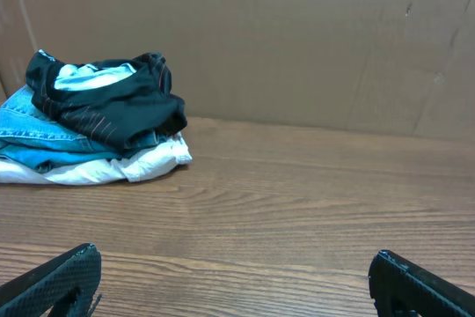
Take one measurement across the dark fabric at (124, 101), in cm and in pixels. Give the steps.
Physical size ≈ 21.2 cm
Endpoints: (31, 100), (183, 103)
Size in pixels = sqrt((183 - 31)^2 + (103 - 100)^2) = 152 px
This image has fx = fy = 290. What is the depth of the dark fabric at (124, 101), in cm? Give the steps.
Depth = focal length * physical size / size in pixels = 290 * 21.2 / 152 = 40.4 cm
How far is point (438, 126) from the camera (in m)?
0.61
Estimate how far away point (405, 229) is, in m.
0.36
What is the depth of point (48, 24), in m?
0.55
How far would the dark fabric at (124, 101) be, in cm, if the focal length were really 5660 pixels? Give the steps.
Depth = focal length * physical size / size in pixels = 5660 * 21.2 / 152 = 789.4 cm
